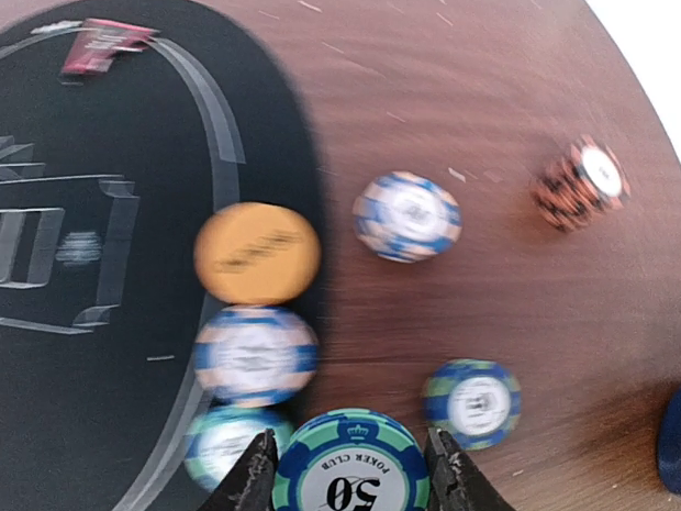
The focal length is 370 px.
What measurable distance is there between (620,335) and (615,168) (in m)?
0.099

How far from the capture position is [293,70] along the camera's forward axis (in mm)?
214

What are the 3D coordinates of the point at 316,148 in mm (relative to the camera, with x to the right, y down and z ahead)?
(-13, -57, 194)

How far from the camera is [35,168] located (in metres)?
0.176

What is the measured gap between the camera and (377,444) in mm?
84

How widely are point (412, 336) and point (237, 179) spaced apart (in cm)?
11.6

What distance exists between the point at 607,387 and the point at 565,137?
16.8 centimetres

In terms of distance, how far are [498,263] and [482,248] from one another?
1.1 centimetres

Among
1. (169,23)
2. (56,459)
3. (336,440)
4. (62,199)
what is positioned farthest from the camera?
(169,23)

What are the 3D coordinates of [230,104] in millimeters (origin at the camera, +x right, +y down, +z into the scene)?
(-65, -88, 199)

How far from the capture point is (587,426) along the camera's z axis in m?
0.158

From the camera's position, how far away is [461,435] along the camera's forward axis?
0.462ft

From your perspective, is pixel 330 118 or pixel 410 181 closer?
pixel 410 181

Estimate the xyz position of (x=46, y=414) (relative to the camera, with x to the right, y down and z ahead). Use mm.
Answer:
(-148, 80, 135)

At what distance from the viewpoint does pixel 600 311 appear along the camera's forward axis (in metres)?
0.181

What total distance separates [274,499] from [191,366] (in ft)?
0.293

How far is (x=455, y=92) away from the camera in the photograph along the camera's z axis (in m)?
0.222

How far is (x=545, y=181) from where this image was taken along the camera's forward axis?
193mm

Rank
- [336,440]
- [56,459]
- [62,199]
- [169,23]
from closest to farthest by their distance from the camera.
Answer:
[336,440] → [56,459] → [62,199] → [169,23]

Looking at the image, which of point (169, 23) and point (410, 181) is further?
point (169, 23)

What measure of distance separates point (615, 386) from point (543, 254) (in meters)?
0.092

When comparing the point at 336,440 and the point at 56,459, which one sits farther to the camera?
the point at 56,459

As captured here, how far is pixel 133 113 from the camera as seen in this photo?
0.193m
